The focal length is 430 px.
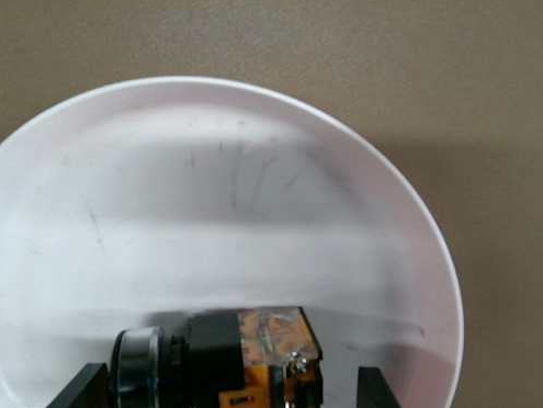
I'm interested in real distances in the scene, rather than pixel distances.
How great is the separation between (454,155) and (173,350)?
4.55 inches

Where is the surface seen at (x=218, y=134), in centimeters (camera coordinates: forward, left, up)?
(14.6, 1.8, 2.4)

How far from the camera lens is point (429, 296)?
147 mm

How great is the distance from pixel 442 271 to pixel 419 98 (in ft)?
0.192

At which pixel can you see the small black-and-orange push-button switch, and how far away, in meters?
[224,383], 0.127 meters

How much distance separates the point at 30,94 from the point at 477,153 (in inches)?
6.20

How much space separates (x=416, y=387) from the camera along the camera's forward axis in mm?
155

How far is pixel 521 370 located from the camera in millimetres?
165

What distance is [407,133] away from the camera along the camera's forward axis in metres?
0.147

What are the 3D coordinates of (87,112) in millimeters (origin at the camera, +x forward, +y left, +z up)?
(135, 59, 29)

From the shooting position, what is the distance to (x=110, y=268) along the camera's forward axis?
6.23 inches

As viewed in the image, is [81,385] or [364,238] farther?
[364,238]

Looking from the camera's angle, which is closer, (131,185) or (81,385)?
(81,385)

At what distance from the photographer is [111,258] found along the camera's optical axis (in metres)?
0.157

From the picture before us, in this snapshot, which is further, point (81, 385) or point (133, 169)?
point (133, 169)

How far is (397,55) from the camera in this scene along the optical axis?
5.61 inches

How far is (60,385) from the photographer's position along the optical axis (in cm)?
16.8

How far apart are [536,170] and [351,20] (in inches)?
3.24
